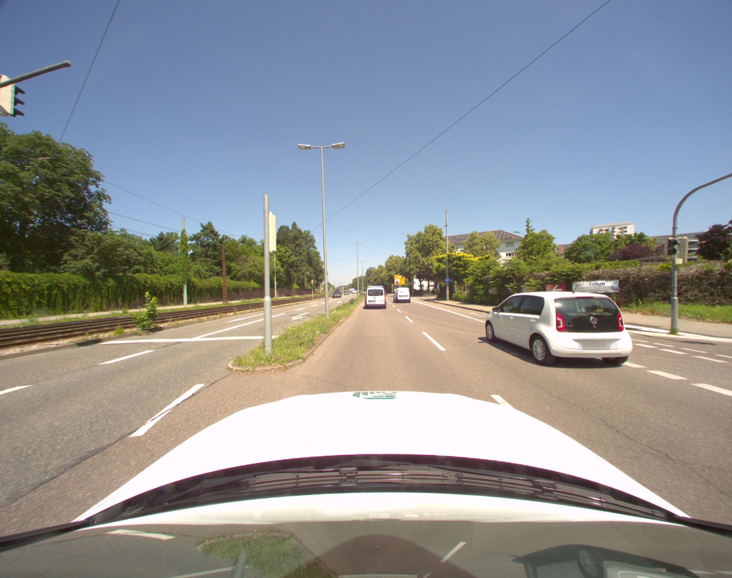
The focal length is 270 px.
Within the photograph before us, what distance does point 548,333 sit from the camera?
528cm

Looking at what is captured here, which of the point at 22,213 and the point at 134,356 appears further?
the point at 22,213

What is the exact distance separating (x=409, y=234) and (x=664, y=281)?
51598mm

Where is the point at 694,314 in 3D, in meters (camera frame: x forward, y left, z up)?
(11.58, -13.65, -1.12)

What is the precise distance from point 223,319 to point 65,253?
55.2ft

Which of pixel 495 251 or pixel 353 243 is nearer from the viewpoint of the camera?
pixel 353 243

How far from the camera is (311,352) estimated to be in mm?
6660

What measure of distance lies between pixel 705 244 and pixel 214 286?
84.8 metres

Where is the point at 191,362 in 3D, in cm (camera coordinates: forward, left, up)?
(615, 402, -167)

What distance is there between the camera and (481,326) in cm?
1124

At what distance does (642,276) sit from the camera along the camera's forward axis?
1464 centimetres

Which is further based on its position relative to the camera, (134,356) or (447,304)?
(447,304)

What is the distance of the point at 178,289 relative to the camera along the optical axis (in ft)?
104

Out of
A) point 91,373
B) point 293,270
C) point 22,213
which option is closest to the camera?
point 91,373

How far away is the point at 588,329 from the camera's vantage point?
4765 mm

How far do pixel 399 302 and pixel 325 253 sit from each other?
1917cm

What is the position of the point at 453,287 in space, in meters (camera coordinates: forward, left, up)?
(33.03, -9.89, -0.04)

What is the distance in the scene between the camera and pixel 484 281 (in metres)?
24.4

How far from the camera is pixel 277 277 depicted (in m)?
66.3

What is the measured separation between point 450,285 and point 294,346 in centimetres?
3184

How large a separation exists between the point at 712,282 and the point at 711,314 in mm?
3062

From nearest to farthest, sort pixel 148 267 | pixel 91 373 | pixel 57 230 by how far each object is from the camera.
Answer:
1. pixel 91 373
2. pixel 57 230
3. pixel 148 267

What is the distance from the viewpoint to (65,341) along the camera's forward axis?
9.88 metres
